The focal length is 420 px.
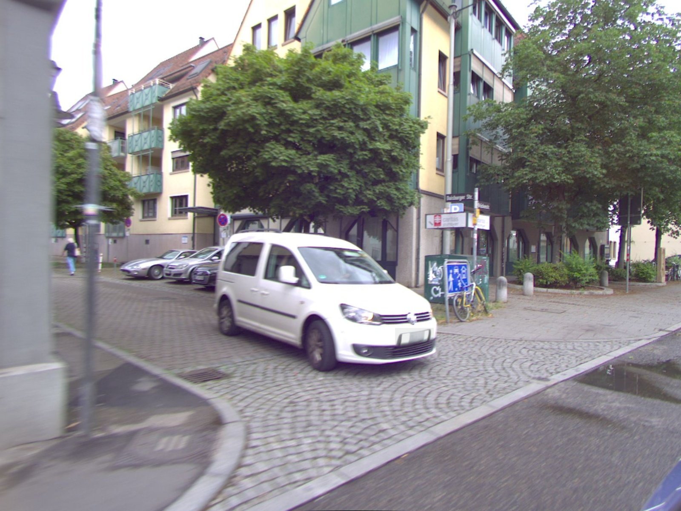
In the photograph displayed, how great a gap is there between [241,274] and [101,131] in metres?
4.03

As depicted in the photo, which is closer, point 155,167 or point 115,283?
point 115,283

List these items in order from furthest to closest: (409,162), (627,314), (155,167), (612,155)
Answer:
(155,167), (612,155), (409,162), (627,314)

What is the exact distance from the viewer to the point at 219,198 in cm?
1284

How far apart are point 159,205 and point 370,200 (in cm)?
2008

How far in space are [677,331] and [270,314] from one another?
8129mm

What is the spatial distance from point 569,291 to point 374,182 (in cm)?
788

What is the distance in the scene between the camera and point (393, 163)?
11621mm

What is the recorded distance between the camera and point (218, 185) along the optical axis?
47.8 ft

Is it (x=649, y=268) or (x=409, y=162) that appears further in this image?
(x=649, y=268)

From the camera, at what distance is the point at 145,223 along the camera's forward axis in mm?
28759

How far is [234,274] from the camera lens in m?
7.29

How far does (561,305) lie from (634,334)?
12.4 ft

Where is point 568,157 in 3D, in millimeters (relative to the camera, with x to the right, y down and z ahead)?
(7888, -3242, 14294)

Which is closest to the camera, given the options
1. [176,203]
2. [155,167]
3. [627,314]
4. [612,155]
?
[627,314]

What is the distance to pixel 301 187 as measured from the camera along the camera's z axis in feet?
35.9

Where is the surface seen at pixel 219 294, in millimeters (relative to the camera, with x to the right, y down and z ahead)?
(-2154, 661, 7646)

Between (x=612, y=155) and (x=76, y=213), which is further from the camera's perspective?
(x=76, y=213)

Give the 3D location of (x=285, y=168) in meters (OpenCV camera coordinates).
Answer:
(-1.45, -2.21, 11.17)

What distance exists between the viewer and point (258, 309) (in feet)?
21.4

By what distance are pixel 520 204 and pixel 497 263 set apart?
11.4ft

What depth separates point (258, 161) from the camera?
10597 mm

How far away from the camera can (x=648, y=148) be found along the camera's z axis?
12735 mm
